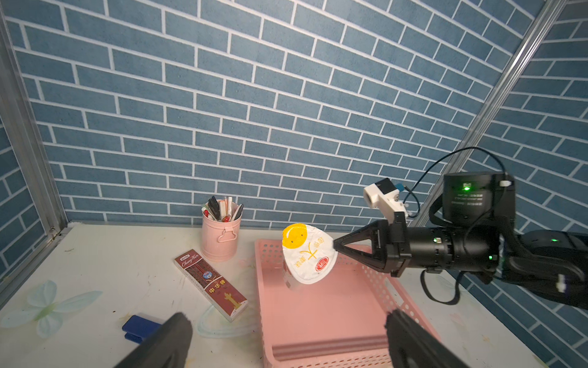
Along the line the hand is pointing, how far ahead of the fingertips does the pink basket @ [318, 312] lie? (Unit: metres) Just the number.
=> 0.239
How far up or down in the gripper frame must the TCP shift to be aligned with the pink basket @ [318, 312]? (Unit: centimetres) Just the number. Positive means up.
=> -33.4
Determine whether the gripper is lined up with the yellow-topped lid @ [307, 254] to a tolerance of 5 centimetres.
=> No
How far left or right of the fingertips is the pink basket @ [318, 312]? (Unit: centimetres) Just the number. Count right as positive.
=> 6.9
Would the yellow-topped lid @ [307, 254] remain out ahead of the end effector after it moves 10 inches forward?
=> No
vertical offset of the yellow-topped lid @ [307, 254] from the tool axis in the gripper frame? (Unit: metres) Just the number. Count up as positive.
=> -0.123
